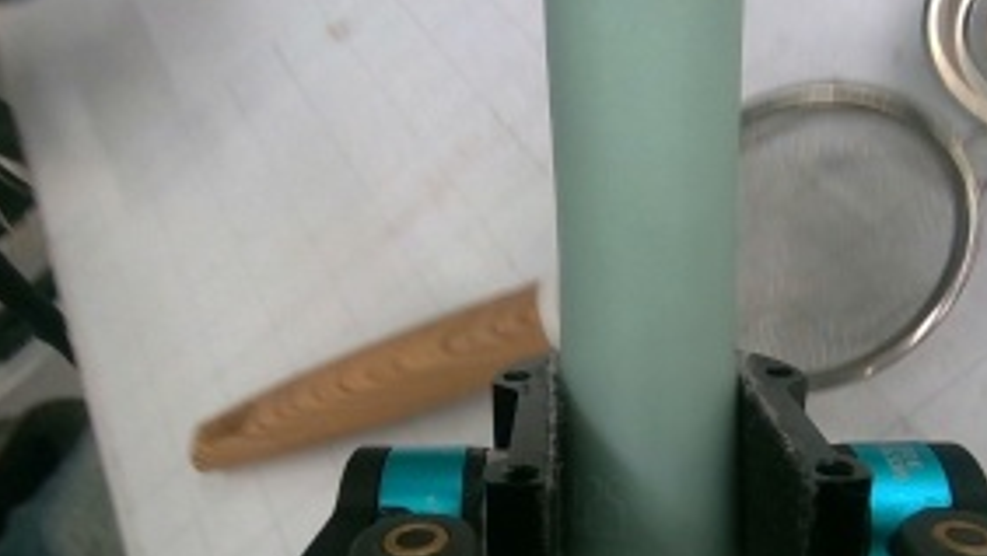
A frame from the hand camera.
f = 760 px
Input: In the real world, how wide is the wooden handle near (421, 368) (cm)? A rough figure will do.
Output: 2 centimetres
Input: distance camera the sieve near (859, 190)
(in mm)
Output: 177 millimetres
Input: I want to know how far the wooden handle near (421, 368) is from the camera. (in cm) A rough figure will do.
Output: 18 centimetres
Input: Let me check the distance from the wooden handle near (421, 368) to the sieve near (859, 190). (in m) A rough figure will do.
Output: 0.11 metres
